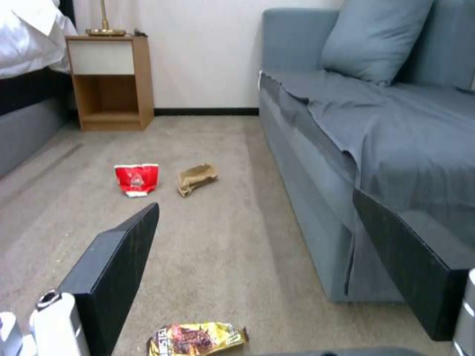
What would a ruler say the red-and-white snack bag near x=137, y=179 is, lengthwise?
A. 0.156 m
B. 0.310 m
A
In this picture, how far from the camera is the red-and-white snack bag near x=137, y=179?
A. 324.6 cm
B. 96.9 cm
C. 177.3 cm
B
